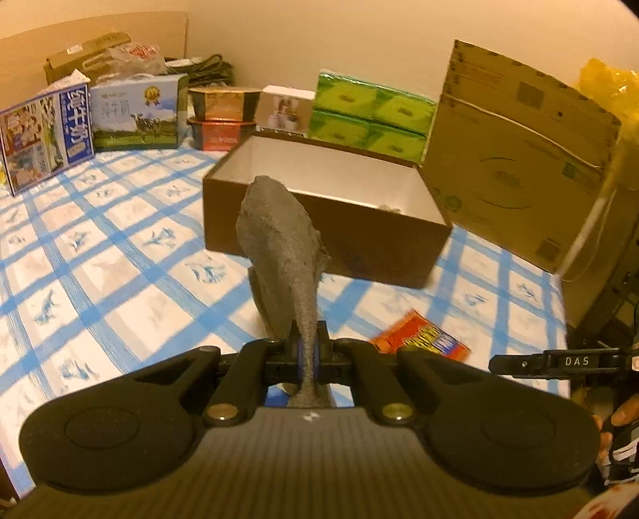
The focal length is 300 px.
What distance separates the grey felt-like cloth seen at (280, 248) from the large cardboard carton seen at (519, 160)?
Around 58.0 centimeters.
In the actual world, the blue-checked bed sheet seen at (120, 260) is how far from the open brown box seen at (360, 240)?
35.0 centimeters or so.
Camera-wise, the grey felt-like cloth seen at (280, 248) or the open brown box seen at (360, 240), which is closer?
Pretty sure it's the grey felt-like cloth.
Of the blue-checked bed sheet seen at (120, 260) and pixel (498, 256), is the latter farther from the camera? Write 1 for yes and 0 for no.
1
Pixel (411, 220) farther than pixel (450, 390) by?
Roughly 30.3 centimeters.
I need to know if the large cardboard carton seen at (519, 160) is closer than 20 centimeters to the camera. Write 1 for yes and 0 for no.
0
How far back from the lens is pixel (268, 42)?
Maybe 116.6 centimeters.
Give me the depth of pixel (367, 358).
The camera is 9.1 centimeters from pixel (367, 358).
